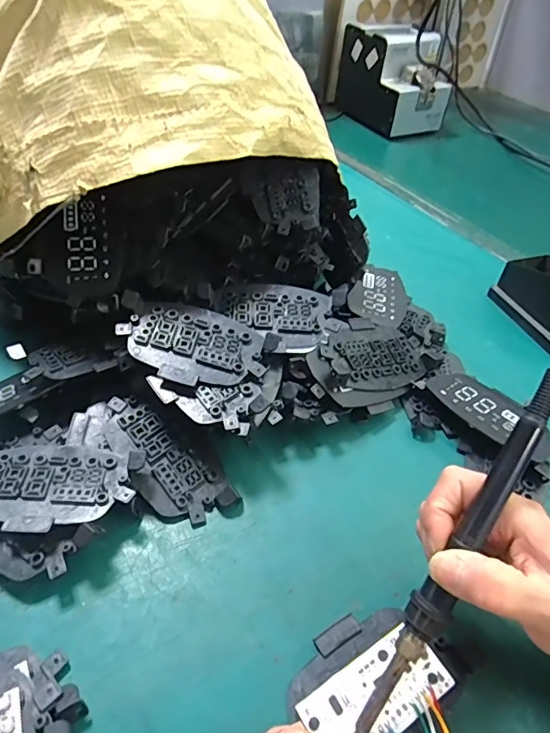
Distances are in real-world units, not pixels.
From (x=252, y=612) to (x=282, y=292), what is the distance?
246 millimetres

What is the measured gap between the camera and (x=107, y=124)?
0.333 metres

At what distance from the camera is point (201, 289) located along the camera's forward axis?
0.399 meters

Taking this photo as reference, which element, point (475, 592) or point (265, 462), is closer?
point (475, 592)

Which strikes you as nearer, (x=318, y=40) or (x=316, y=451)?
(x=316, y=451)

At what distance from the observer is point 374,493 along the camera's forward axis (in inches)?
13.79

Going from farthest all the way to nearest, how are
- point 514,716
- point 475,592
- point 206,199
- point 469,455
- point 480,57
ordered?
point 480,57
point 206,199
point 469,455
point 514,716
point 475,592

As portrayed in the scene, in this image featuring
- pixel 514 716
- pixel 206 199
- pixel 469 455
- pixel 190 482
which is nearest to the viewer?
pixel 514 716

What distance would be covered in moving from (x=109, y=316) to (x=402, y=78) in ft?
2.464

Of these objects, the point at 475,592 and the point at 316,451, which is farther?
the point at 316,451

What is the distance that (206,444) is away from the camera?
36.3cm

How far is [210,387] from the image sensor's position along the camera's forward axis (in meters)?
0.346

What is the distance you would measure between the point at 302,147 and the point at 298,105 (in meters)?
0.038

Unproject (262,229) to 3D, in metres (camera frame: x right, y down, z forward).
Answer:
(-0.011, -0.120, 0.418)

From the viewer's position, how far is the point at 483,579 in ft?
0.701

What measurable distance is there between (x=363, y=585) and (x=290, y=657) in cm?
6.3

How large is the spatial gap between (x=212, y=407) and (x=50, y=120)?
0.230 meters

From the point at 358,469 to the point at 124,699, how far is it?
0.206 metres

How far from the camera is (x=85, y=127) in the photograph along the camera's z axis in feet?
1.086

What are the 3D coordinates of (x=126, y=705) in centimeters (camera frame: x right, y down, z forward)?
(-8.0, 18.1, 25.6)

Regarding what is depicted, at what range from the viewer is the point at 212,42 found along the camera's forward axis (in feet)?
1.183

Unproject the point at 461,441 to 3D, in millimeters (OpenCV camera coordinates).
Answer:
(151, 61, 387)

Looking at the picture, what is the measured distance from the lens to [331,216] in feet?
1.745
